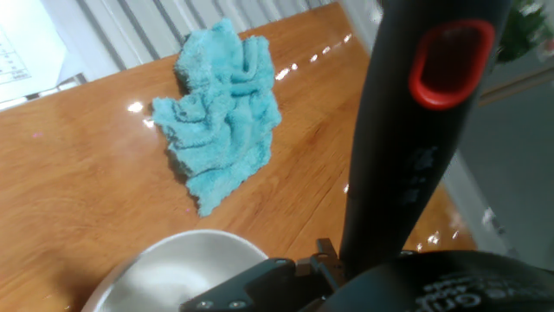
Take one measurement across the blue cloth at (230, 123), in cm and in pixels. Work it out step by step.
Real size ≈ 17.1 cm
Edges: (189, 36), (254, 172)
Apparent size = √((254 - 189)² + (172 - 36)²) = 151 px
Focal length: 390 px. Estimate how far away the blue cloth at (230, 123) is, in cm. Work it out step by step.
Distance = focal length × real size / apparent size = 390 × 17.1 / 151 = 44.2 cm
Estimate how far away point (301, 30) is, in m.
0.643
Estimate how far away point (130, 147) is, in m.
0.367
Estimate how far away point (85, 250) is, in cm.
31.4
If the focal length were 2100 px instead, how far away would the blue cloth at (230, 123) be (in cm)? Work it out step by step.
Distance = focal length × real size / apparent size = 2100 × 17.1 / 151 = 237.8 cm
